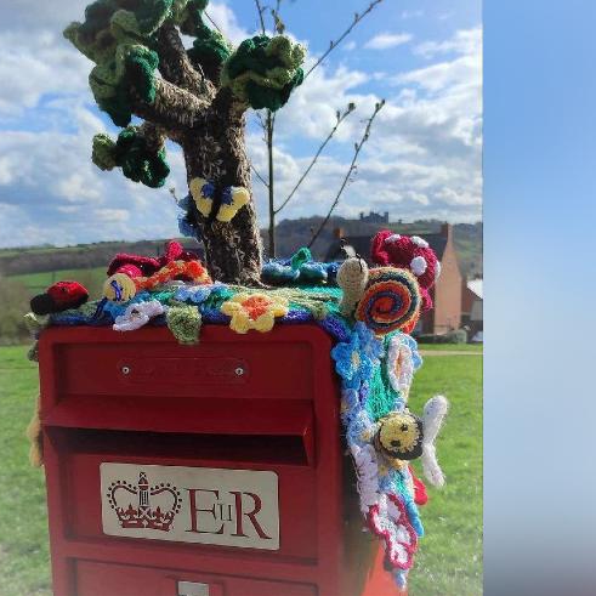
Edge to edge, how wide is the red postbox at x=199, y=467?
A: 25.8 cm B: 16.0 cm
A
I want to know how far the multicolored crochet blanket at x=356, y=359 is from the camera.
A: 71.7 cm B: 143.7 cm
A
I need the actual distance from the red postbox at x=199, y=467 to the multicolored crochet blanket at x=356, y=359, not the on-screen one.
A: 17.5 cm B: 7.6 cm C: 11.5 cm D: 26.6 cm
A
